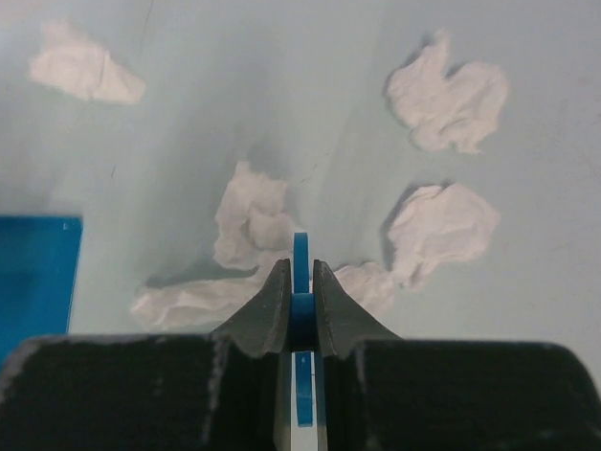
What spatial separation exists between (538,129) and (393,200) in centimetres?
15.1

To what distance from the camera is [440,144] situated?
1.045 ft

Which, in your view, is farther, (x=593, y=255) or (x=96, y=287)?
(x=593, y=255)

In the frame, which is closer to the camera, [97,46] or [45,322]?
[45,322]

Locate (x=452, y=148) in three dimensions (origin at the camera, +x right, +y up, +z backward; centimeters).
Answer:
(13.1, 6.6, -32.1)

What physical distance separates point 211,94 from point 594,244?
1.157 ft

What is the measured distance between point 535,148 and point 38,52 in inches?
17.29

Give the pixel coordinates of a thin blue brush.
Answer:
(300, 250)

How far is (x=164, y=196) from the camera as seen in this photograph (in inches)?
11.98

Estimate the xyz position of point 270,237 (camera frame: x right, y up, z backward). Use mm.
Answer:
(-24, -10, -302)

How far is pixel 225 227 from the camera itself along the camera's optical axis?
302 mm

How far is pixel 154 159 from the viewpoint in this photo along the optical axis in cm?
30.9

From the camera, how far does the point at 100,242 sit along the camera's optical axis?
0.30 m

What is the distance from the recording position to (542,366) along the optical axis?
33 millimetres

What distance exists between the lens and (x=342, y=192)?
31.1 centimetres

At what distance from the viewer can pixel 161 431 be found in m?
0.03

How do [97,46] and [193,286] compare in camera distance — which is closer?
[193,286]

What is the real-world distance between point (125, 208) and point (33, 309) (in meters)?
0.10
